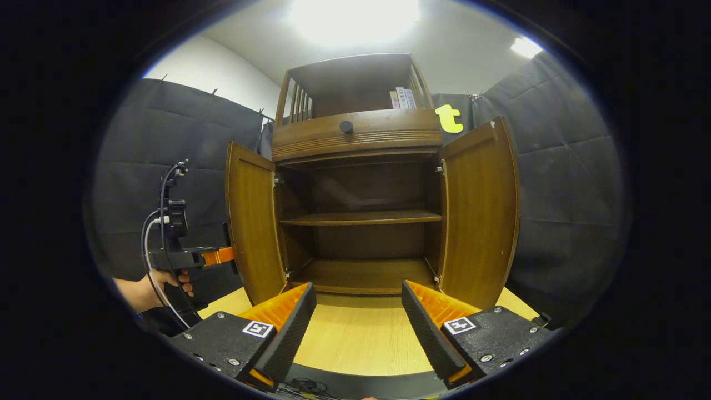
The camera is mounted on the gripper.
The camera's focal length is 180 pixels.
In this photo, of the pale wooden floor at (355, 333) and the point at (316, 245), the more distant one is the point at (316, 245).
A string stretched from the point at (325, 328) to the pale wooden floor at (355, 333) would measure 98 millimetres.
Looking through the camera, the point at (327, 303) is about 596 millimetres away.
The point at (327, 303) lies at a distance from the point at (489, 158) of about 729 millimetres.
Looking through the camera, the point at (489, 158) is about 252 millimetres away.
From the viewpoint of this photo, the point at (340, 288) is 580 millimetres away.
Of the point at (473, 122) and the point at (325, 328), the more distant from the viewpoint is the point at (473, 122).
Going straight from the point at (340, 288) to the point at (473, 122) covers 1458 millimetres.
